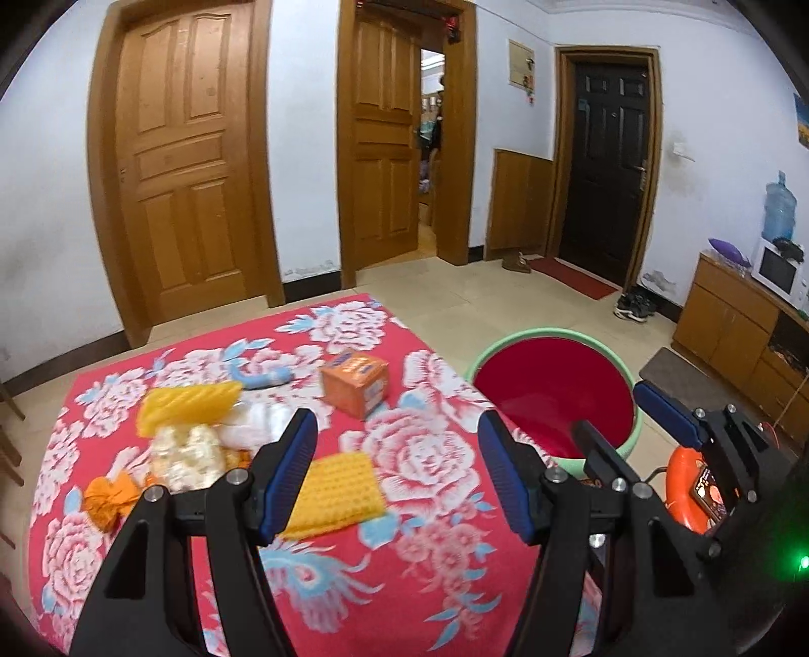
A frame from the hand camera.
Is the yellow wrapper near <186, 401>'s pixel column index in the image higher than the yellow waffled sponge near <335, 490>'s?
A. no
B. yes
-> A.
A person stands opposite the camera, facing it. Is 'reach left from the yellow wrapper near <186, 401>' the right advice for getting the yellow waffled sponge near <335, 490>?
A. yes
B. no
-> A.
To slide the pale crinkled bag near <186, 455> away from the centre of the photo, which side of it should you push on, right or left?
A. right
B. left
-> A.
